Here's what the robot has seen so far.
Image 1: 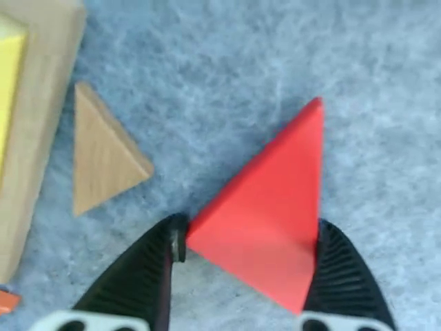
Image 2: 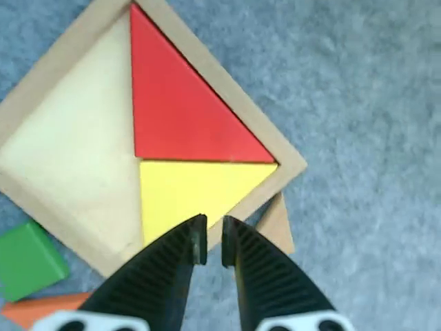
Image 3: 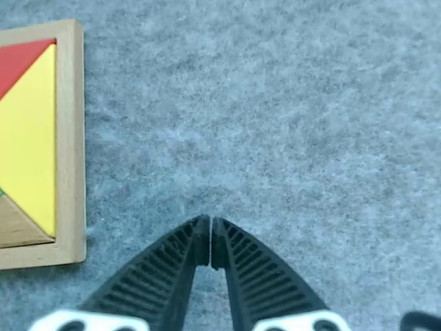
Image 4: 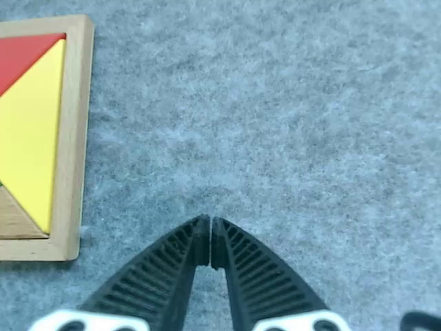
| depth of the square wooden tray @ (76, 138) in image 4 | 14.4 cm |
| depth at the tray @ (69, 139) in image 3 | 14.2 cm |
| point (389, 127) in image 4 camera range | 13.9 cm |
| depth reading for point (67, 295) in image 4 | 13.9 cm |
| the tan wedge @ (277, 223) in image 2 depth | 16.2 cm |
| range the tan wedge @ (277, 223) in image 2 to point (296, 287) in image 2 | 7.3 cm |
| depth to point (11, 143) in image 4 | 14.4 cm |
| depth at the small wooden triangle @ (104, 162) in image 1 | 10.0 cm |
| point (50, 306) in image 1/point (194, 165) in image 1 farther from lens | Point (50, 306) in image 1 |
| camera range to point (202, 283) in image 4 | 13.4 cm |
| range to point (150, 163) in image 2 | 15.0 cm |
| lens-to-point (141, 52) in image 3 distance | 15.8 cm |
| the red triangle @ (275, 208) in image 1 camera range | 9.7 cm |
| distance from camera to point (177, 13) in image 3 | 16.0 cm |
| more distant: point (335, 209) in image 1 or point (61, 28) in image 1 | Point (335, 209) in image 1 |
